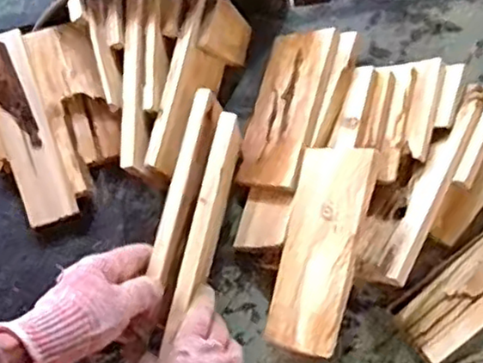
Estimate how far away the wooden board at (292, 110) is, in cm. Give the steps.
Edge pixels: (307, 31), (263, 188)
Actual size ≈ 16.2 cm
Size in the image = √((307 − 263)² + (188 − 31)²) = 163 px
Focal length ≈ 650 px
Depth = focal length × actual size / size in the image = 650 × 16.2 / 163 = 64.6 cm
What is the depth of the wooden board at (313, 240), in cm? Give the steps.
Edge pixels: (344, 148), (297, 353)
Actual size ≈ 18.8 cm
Size in the image = √((344 − 297)² + (353 − 148)²) = 210 px
Depth = focal length × actual size / size in the image = 650 × 18.8 / 210 = 58.2 cm
